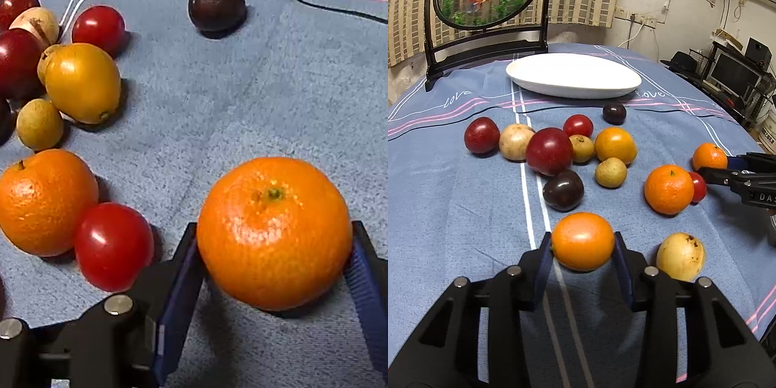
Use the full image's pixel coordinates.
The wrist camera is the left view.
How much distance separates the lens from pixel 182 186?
0.150 metres

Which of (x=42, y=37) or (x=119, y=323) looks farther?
(x=42, y=37)

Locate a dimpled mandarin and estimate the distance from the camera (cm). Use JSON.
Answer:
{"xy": [273, 231], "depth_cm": 9.4}

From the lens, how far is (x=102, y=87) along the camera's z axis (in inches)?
6.55

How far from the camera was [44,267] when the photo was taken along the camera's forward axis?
0.151 metres

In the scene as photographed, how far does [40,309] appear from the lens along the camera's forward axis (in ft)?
0.465

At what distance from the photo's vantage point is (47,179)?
131mm

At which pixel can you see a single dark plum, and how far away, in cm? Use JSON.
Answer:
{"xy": [218, 9], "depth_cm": 18.1}

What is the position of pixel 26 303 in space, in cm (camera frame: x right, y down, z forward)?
(-7.2, 4.7, 14.5)

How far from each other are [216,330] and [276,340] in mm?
20

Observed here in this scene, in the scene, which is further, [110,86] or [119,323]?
[110,86]

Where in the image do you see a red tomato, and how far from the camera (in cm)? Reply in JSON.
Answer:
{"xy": [113, 245], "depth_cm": 12.2}

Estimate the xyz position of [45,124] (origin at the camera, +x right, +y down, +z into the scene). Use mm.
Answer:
(-73, -30, 172)

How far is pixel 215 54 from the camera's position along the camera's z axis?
186mm

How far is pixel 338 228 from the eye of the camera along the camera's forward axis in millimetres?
96

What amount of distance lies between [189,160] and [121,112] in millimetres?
52

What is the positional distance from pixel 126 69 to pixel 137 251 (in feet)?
0.377

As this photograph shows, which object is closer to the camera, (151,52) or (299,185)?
(299,185)

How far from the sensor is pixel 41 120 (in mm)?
170
